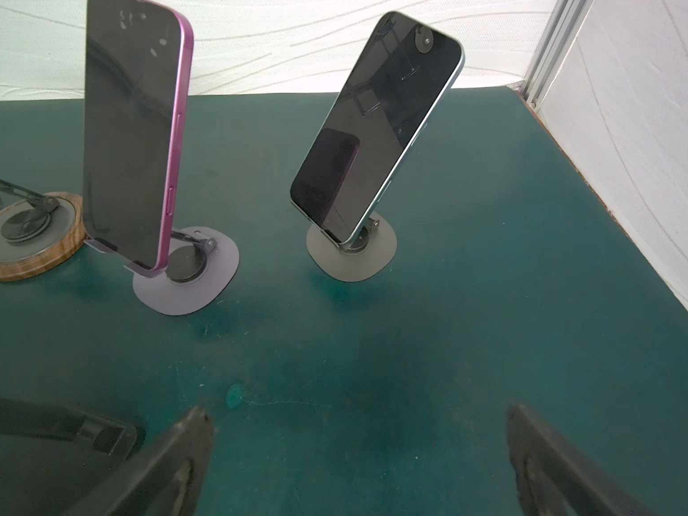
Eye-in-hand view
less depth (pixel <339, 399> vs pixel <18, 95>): Pixel <339, 399>.
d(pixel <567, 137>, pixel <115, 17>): 53.6 centimetres.
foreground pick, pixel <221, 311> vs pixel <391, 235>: Pixel <221, 311>.
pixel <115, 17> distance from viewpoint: 16.8 centimetres.
